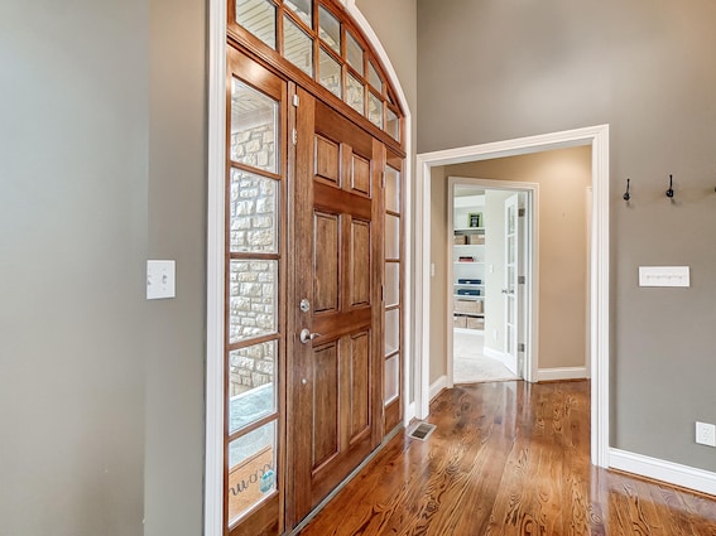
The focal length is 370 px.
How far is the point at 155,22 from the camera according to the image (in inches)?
43.2

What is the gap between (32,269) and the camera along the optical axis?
76 cm

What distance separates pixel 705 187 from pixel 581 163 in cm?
206

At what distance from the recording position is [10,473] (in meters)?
0.72

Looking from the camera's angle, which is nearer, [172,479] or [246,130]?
[172,479]

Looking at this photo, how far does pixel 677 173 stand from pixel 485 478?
218cm

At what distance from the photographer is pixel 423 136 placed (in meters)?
3.05

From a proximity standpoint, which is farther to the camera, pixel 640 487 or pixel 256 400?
pixel 640 487

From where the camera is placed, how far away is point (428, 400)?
3286 millimetres

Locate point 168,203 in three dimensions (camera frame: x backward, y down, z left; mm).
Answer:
(-1162, -209, 618)

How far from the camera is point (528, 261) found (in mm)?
4100

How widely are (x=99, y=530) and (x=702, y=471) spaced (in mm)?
3003

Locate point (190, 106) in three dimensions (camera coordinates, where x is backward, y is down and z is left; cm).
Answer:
(-122, -55, 57)

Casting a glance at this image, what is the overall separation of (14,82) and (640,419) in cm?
327

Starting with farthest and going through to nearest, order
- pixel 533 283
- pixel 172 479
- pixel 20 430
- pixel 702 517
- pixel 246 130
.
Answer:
pixel 533 283
pixel 702 517
pixel 246 130
pixel 172 479
pixel 20 430

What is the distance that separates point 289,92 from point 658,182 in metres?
2.27

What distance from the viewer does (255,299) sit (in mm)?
1560

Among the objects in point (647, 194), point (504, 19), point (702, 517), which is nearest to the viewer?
point (702, 517)

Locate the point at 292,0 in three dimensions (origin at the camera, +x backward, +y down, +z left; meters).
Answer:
(-1.80, -1.32, 0.33)

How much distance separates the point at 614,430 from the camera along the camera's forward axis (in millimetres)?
2454

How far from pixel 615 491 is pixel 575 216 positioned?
9.39 feet

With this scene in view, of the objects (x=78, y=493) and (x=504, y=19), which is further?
(x=504, y=19)

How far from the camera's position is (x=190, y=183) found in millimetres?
1225
